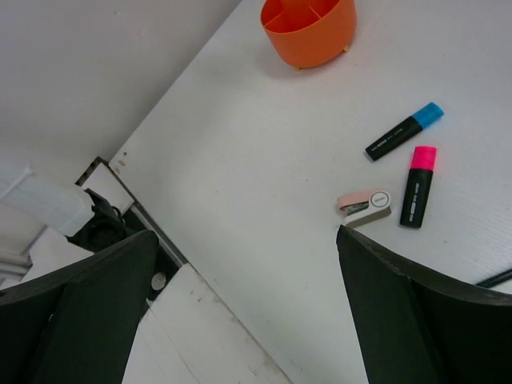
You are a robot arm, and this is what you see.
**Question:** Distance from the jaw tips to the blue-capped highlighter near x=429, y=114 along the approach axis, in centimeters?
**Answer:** Approx. 26.2 cm.

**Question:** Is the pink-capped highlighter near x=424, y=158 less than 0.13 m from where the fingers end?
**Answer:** No.

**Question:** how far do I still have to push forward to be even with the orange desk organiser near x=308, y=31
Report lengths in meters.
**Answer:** Approx. 0.411 m.

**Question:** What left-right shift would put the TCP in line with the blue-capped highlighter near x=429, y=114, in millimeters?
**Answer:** 232 mm right.

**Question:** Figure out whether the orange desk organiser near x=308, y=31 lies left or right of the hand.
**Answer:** Right.

